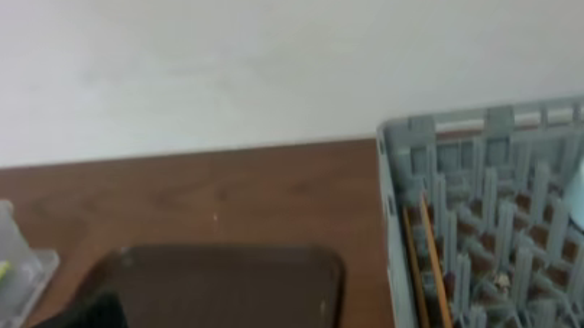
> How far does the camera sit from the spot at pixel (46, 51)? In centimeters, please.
68.6 cm
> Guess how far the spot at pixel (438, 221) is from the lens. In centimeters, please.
51.3 cm
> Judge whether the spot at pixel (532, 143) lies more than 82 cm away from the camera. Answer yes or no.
no
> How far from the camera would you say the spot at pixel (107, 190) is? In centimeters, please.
72.9 cm
